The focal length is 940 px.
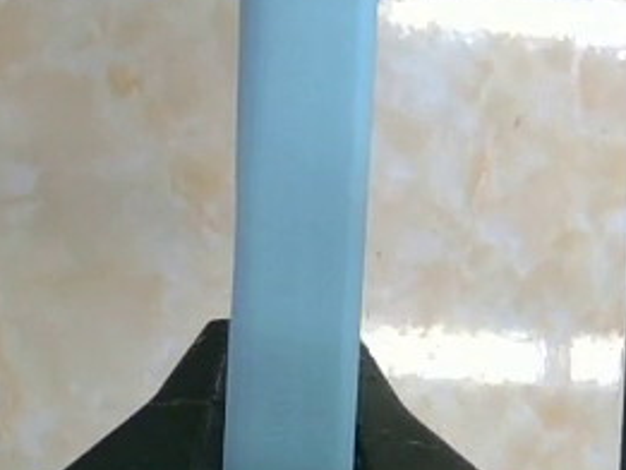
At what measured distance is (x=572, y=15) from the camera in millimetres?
387

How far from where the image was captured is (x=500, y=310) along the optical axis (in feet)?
1.236

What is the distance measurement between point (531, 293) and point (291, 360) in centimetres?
30.7

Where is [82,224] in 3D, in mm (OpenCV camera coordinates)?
(-90, -4, 361)

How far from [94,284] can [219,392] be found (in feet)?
0.854

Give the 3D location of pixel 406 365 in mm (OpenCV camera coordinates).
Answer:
(37, 52, 372)

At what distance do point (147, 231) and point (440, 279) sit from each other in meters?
0.117

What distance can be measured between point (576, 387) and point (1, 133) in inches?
9.78

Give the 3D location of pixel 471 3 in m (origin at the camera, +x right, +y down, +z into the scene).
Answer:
(0.064, -0.094, 0.383)

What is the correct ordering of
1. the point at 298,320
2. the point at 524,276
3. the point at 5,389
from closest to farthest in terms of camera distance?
the point at 298,320 → the point at 5,389 → the point at 524,276

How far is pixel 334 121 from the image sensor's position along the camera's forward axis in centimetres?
8.5

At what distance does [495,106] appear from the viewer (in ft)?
1.251

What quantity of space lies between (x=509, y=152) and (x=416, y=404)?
107mm

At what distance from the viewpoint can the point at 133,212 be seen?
1.193 feet

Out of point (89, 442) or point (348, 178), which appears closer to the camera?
point (348, 178)

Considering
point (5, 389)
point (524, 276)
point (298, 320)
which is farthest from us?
point (524, 276)

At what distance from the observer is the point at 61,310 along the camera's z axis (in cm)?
35.8

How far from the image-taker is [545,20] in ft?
1.265

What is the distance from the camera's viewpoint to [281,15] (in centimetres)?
8.5

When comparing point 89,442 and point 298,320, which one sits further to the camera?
point 89,442

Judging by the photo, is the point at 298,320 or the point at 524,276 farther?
the point at 524,276

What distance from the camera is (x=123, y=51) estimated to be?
367 millimetres

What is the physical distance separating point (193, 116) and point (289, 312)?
0.291 meters
